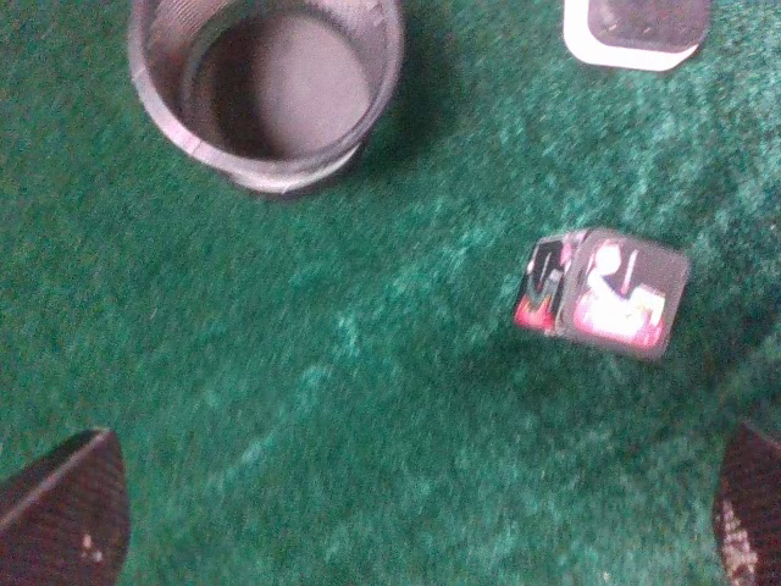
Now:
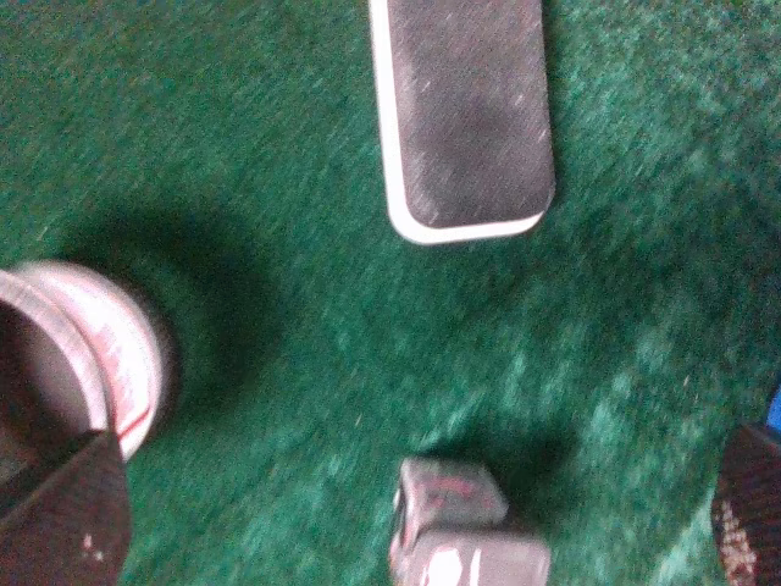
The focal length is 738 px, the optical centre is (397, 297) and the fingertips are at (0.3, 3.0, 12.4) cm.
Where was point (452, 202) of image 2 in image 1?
[628, 18]
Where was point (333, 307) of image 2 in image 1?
[501, 103]
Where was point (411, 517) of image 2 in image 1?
[572, 238]
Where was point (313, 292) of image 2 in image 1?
[487, 88]
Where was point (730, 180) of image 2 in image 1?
out of view
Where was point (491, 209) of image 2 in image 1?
[657, 30]
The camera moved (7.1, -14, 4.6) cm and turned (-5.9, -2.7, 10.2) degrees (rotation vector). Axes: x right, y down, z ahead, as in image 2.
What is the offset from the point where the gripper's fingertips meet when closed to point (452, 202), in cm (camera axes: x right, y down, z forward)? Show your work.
In image 1: (628, 18)
Lens distortion: small
Without the rotation = (628, 18) rotated by (5.9, 2.7, -10.2) degrees = (615, -120)
Shift in y = -120 − 202 = -322 px
Pixels from centre = -120 − 297 = -417 px
Depth = (focal length × move down − pixels from centre × move ahead) ÷ shift = (738 × (-14) − (-417) × 4.6) ÷ (-322) = (-10332 − (-1918.2)) ÷ (-322) = -8413.8 ÷ (-322) = 26.1 cm
Right of the camera = (x − centre x) × depth ÷ focal length = (452 − 397) × 26.1 ÷ 738 = 1.9 cm
Down from the camera = (y − centre y) × depth ÷ focal length = (202 − 297) × 26.1 ÷ 738 = -3.4 cm
From the fingertips = (right, down, depth) − fingertips = (1.9, -3.4, 26.1) − (0.3, 3.0, 12.4) = (1.6, -6.4, 13.7) cm
Between the fingers? no
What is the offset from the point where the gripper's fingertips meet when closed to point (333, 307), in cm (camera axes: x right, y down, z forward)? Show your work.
In image 1: (501, 103)
Lens distortion: small
Without the rotation = (501, 103) rotated by (5.9, 2.7, -10.2) degrees = (496, -2)
Shift in y = -2 − 307 = -309 px
Pixels from centre = -2 − 297 = -299 px
Depth = (focal length × move down − pixels from centre × move ahead) ÷ shift = (738 × (-14) − (-299) × 4.6) ÷ (-309) = (-10332 − (-1375.4)) ÷ (-309) = -8956.6 ÷ (-309) = 29.0 cm
Right of the camera = (x − centre x) × depth ÷ focal length = (333 − 397) × 29.0 ÷ 738 = -2.5 cm
Down from the camera = (y − centre y) × depth ÷ focal length = (307 − 297) × 29.0 ÷ 738 = 0.4 cm
From the fingertips = (right, down, depth) − fingertips = (-2.5, 0.4, 29.0) − (0.3, 3.0, 12.4) = (-2.8, -2.6, 16.6) cm
Between the fingers? no
